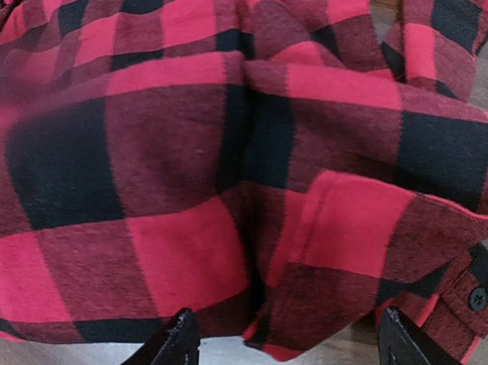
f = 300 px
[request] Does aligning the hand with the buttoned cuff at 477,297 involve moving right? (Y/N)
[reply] Y
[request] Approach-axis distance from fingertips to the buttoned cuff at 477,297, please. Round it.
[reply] 2 cm or so.
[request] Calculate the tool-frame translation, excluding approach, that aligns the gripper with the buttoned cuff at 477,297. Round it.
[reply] Go 10 cm to the right and 2 cm down.
